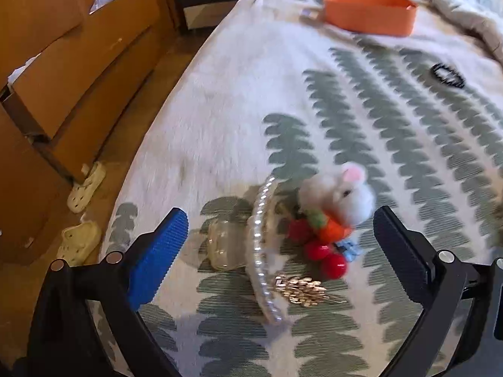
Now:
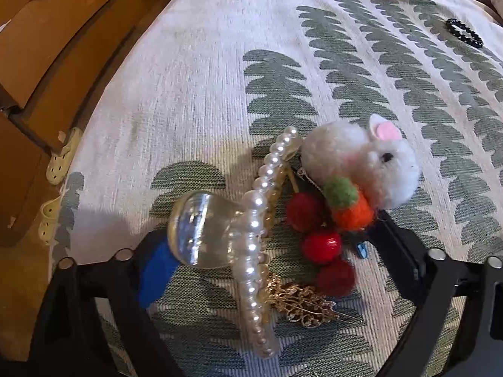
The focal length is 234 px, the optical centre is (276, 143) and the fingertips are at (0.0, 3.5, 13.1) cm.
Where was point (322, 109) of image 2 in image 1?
[321, 159]
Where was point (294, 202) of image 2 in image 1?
[292, 223]
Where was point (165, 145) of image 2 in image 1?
[209, 185]
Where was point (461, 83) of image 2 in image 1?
[439, 126]
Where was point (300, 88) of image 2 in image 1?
[305, 144]
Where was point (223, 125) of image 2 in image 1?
[252, 172]
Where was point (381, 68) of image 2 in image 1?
[369, 122]
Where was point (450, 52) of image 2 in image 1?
[432, 98]
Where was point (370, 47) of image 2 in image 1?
[362, 104]
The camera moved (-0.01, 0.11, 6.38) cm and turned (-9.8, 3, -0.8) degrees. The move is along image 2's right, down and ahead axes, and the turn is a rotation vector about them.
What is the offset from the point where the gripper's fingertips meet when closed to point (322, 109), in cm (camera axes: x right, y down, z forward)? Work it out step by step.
In image 1: (321, 159)
Lens distortion: small
Without the rotation = (321, 159) rotated by (9.8, -3, 0.8) degrees = (309, 119)
Parallax in x = 309 - 322 = -13 px
Pixels from centre = 309 - 276 = 33 px
Depth = (focal length * move right - pixels from centre * move ahead) / parallax = (234 * (-0.01) - 33 * 6.38) / (-13) = (-2.34 - 210.54) / (-13) = -212.88 / (-13) = 16.4 cm
Right of the camera = (x - centre x) * depth / focal length = (322 - 276) * 16.4 / 234 = 3.2 cm
Down from the camera = (y - centre y) * depth / focal length = (109 - 143) * 16.4 / 234 = -2.4 cm
From the fingertips = (right, down, depth) - fingertips = (3.2, -2.4, 16.4) - (0.0, 3.5, 13.1) = (3.2, -5.9, 3.3) cm
Is that point where the fingertips would close? no
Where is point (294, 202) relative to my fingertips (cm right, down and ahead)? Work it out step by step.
In image 1: (292, 223)
Lens distortion: too large to triangulate
Depth: about 10.5 cm
Right of the camera = (x - centre x) * depth / focal length = (294 - 276) * 10.5 / 234 = 0.8 cm
Down from the camera = (y - centre y) * depth / focal length = (202 - 143) * 10.5 / 234 = 2.6 cm
From the fingertips = (right, down, depth) - fingertips = (0.8, 2.6, 10.5) - (0.0, 3.5, 13.1) = (0.8, -0.9, -2.6) cm
Is that point where the fingertips would close? maybe
